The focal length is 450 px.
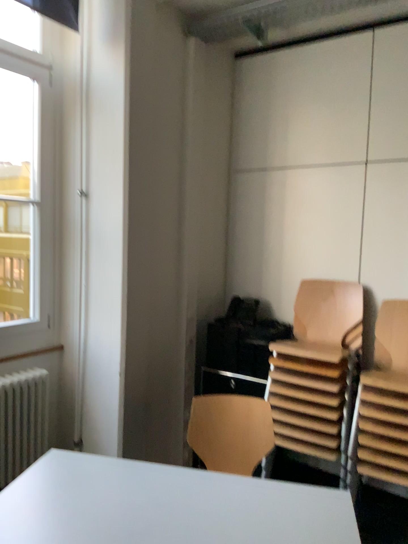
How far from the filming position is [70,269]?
287cm

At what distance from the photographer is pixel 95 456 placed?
1.92 metres

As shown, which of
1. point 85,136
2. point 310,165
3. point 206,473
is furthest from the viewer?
point 310,165

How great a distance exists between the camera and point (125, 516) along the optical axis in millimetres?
1479

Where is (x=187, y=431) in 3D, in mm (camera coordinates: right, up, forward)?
(-84, -861, 2355)

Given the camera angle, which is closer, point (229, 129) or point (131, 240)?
point (131, 240)

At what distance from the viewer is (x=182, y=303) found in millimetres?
3133

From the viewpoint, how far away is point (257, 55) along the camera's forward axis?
331 centimetres

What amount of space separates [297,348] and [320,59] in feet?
6.32

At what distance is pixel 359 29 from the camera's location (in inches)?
112

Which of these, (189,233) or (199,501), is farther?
(189,233)

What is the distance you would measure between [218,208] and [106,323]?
4.12ft

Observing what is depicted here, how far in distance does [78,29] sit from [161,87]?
0.63m

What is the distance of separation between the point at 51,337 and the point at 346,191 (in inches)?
83.6

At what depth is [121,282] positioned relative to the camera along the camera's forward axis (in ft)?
8.63

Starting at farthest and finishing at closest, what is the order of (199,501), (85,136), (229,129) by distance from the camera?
(229,129)
(85,136)
(199,501)

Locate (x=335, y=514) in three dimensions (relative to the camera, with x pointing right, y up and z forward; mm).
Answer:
(445, -832, 1517)

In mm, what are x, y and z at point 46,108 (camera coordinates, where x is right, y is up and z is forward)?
(-959, 966, 2773)

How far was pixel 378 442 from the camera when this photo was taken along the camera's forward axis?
91.7 inches

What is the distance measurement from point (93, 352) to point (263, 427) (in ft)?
3.72

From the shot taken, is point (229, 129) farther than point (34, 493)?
Yes

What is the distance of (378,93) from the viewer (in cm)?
282

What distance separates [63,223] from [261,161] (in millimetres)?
1478
